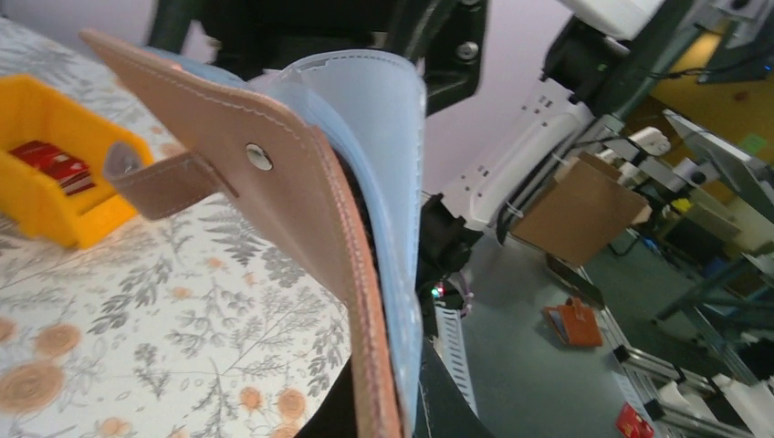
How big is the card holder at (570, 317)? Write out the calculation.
Actual span ≈ 7.6 cm
Edge pixels: (566, 304), (581, 346)
Span in pixels = √((581 - 566)² + (346 - 304)²) = 45 px
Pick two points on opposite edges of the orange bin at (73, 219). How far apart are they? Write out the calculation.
Actual span ≈ 14.3 cm
Edge pixels: (20, 230), (88, 109)
Span in pixels = √((88 - 20)² + (230 - 109)²) = 139 px
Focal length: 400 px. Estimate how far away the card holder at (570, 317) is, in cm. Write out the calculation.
Distance = focal length × actual span / span in pixels = 400 × 7.6 / 45 = 67.6 cm
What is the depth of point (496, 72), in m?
0.737
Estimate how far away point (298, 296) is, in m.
0.485
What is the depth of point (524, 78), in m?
0.745
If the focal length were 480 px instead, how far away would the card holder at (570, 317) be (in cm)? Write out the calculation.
Distance = focal length × actual span / span in pixels = 480 × 7.6 / 45 = 81.1 cm
